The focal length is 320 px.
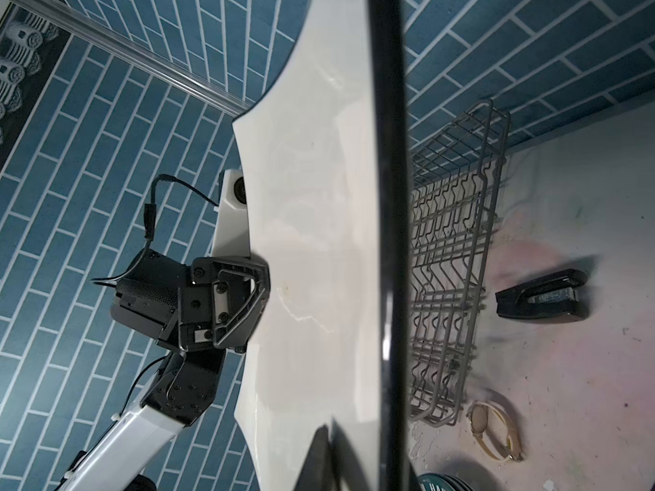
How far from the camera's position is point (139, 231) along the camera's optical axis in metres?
0.75

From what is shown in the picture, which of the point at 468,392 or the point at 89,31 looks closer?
the point at 468,392

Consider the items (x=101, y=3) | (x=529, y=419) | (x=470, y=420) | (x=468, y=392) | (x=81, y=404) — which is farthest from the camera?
(x=81, y=404)

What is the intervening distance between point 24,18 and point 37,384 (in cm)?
68.9

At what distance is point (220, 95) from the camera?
2.576 ft

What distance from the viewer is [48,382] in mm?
697

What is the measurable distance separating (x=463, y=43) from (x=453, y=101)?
0.11 m

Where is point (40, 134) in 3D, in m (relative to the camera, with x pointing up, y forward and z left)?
(0.211, 0.714, 0.584)

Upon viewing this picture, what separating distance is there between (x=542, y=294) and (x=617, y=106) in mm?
246

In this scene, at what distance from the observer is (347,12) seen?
62mm

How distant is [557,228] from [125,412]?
1.798 ft

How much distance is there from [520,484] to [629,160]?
13.74 inches

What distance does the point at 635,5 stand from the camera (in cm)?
29.7

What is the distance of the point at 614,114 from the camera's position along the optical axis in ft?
1.23

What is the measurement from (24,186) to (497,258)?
90.5 centimetres

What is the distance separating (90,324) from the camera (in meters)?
0.72

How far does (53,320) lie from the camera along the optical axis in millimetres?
705

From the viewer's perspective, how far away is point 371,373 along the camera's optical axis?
7.1 centimetres

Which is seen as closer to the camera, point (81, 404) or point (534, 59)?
point (534, 59)

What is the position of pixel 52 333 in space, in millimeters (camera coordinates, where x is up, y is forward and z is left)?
(-169, 704, 563)

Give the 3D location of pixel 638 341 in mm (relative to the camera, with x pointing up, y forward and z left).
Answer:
(-81, 270, -282)

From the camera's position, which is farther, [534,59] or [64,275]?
[64,275]

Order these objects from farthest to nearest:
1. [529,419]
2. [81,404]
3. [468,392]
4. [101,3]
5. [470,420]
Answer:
[81,404]
[101,3]
[468,392]
[470,420]
[529,419]
